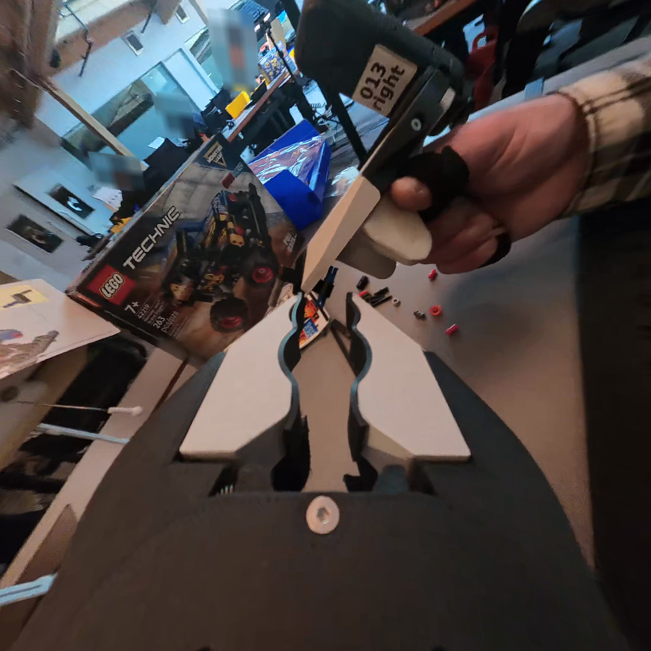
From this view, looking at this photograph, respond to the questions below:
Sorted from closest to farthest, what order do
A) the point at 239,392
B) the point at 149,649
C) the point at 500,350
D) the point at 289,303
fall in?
the point at 149,649 < the point at 239,392 < the point at 289,303 < the point at 500,350

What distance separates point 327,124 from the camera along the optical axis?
2965 mm

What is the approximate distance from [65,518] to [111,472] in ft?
1.836

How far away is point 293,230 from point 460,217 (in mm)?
324

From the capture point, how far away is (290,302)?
0.402ft

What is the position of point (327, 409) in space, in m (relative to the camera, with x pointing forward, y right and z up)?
(0.257, 0.002, -0.079)

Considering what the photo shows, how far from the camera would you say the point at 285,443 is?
0.238 ft

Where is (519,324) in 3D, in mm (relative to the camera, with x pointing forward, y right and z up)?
(203, 145, 0)

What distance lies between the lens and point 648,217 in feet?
0.579

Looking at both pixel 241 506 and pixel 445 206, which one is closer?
pixel 241 506

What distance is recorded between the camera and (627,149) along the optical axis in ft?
0.505

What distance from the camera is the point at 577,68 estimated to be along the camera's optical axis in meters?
0.325

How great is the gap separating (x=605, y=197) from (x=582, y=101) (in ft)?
0.195

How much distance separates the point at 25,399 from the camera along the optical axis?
22.3 centimetres

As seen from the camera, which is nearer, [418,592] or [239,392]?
[418,592]

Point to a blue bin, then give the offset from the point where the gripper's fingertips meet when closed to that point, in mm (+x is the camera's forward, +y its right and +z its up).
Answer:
[296, 190], offset (288, -47, 202)

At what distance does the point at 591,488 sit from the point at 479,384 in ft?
0.245

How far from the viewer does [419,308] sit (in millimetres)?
262
